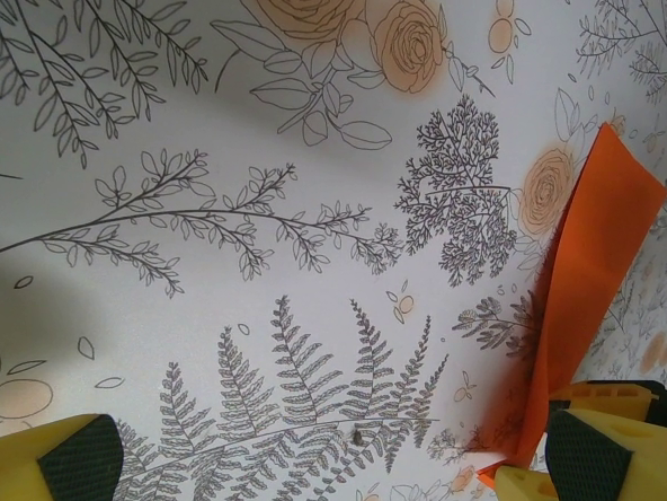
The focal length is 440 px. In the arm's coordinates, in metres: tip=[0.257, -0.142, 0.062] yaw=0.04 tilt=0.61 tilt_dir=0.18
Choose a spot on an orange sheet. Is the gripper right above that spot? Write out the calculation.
Orange sheet: at (616, 202)
Where the gripper would land: (235, 337)
Gap right in the image ≈ 0.224 m
Gap up in the image ≈ 0.010 m
Image right, in the arm's axes = (cos(yaw), sin(yaw)) = (cos(0.04), sin(0.04)) = (0.999, 0.040)
Image up, in the arm's axes = (-sin(yaw), cos(yaw)) = (-0.040, 0.999)
Move = gap right × image right + gap up × image up = 0.224 × (0.999, 0.040) + 0.010 × (-0.040, 0.999) = (0.223, 0.019) m
New position = tip + move = (0.257, -0.142) + (0.223, 0.019) = (0.480, -0.123) m
Length of the move = √(0.223² + 0.019²) = 0.224 m
Lined up (within 0.02 m)? 0.224 ≥ 0.02, so no
